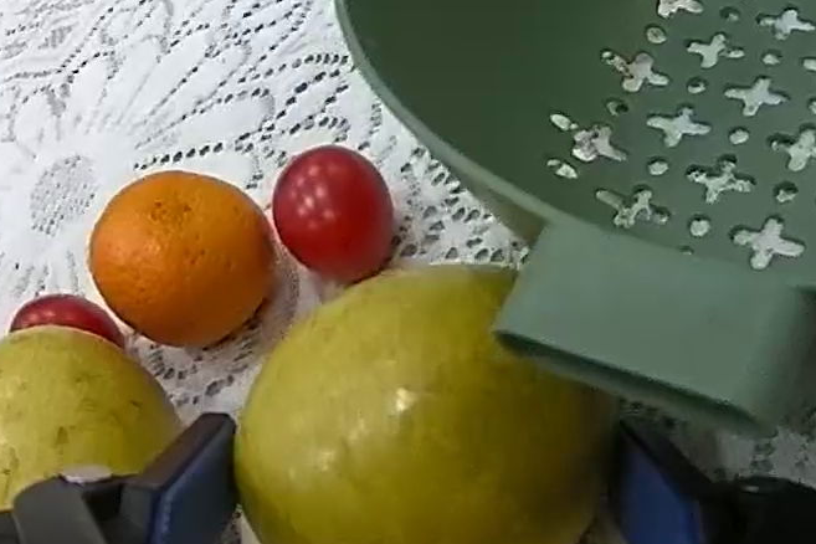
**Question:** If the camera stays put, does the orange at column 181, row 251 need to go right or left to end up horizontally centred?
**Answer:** right

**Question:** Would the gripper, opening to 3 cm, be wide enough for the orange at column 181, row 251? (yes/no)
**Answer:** no

